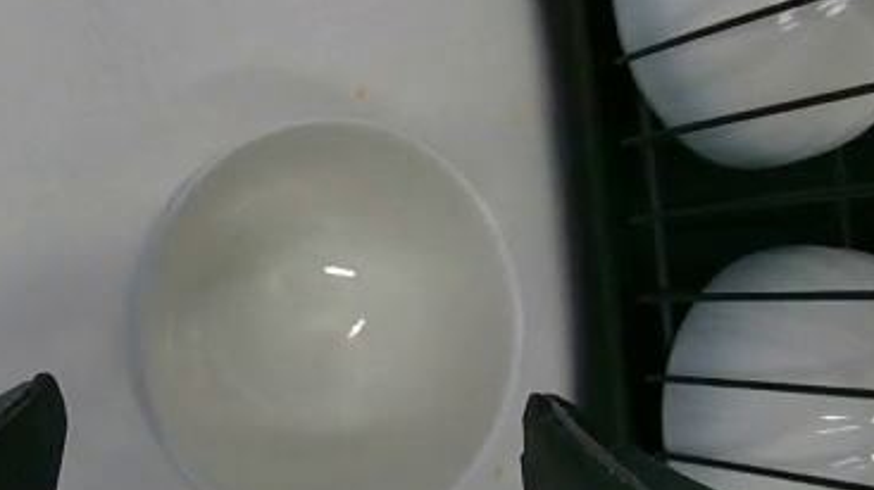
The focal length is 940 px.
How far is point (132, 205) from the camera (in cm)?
29.5
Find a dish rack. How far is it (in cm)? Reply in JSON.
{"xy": [641, 184], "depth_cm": 33.2}
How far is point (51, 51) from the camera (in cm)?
28.6
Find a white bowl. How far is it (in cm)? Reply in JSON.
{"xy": [327, 317], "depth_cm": 30.2}
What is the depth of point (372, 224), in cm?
28.4
